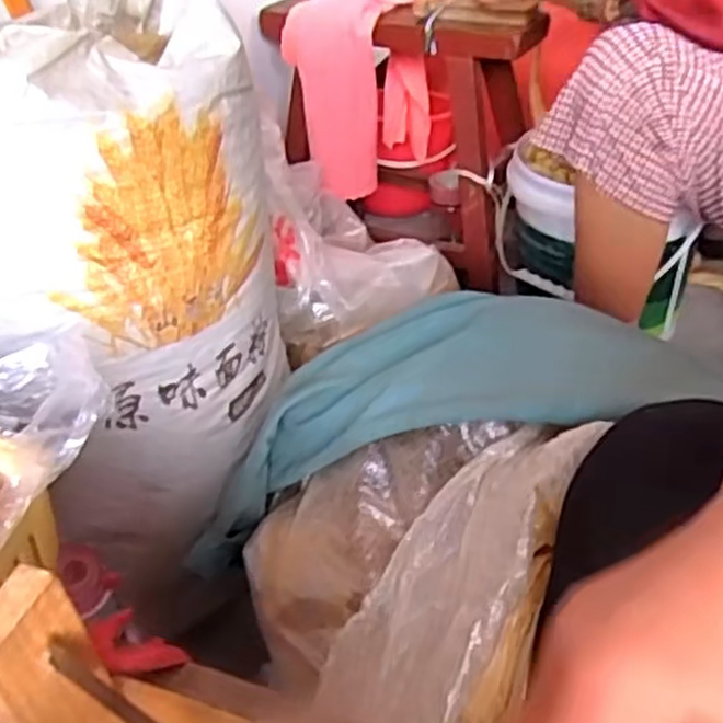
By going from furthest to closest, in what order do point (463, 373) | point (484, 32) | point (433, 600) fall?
1. point (484, 32)
2. point (463, 373)
3. point (433, 600)

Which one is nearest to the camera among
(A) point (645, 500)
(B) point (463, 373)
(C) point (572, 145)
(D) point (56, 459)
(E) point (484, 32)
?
(D) point (56, 459)

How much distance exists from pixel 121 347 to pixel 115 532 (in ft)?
0.559

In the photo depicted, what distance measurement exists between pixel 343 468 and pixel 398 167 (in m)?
0.880

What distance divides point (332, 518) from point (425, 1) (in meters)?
0.748

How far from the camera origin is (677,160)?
86.0 cm

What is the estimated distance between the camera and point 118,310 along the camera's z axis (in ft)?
2.021

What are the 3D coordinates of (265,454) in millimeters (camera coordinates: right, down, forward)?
(-79, 75, 679)

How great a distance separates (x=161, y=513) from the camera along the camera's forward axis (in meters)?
0.717

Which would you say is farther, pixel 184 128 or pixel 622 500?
pixel 184 128

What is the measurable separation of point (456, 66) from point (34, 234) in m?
0.691

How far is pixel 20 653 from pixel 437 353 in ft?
1.365

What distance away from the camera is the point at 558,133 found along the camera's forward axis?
0.895 metres

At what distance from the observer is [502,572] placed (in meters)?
0.491

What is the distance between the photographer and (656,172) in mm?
865

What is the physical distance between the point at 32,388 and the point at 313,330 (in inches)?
19.26

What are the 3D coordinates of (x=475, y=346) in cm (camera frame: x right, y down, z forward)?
(8.9, -1.2, 65.7)

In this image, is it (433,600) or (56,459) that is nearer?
(56,459)

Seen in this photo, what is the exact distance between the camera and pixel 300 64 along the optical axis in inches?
44.92

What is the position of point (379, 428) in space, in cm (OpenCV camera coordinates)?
(1.3, 4.9, 61.1)

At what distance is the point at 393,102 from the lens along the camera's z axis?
4.336 ft

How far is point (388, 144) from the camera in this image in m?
1.384

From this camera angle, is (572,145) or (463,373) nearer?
(463,373)
